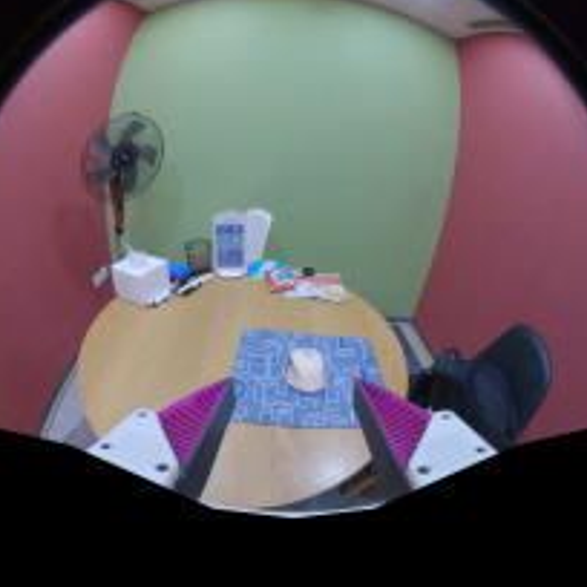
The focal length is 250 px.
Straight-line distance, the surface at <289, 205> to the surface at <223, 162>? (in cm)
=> 48.1 cm
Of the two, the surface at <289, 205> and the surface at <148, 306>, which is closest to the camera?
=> the surface at <148, 306>
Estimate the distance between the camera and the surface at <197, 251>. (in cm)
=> 73.6 cm
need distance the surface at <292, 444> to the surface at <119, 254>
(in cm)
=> 132.8 cm
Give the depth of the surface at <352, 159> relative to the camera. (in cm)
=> 132.4 cm
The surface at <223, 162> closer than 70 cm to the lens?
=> no
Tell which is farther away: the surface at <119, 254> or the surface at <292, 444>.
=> the surface at <119, 254>
